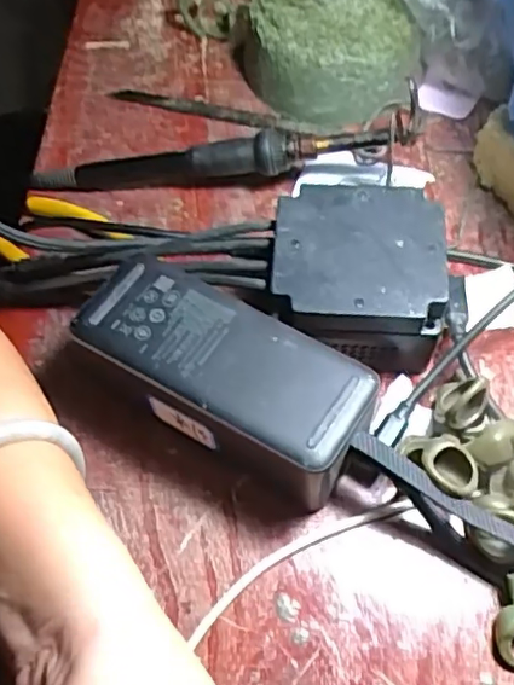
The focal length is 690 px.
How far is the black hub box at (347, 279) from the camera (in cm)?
33.0
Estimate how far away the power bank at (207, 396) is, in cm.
30.7
